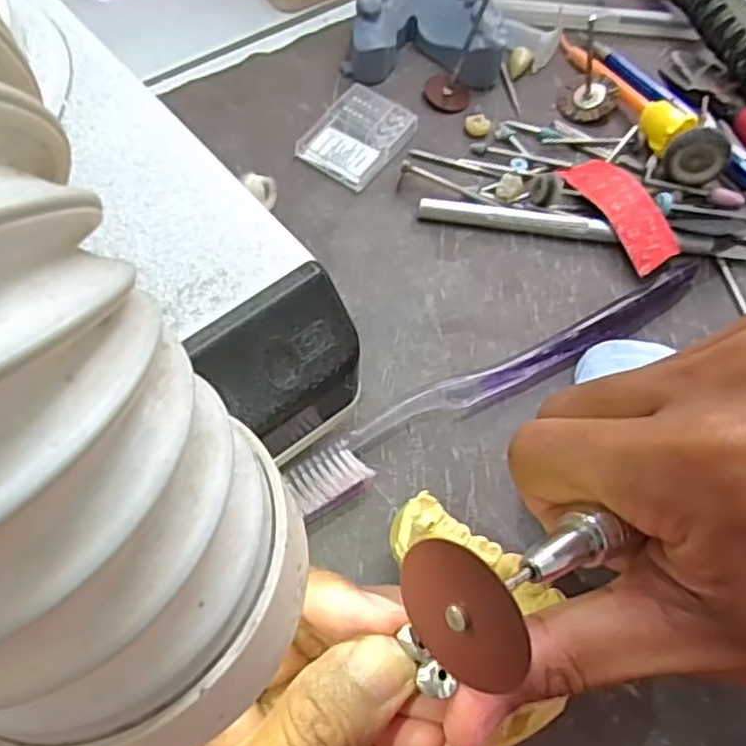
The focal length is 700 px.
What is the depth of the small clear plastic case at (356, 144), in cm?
29.8
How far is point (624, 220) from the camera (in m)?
0.275
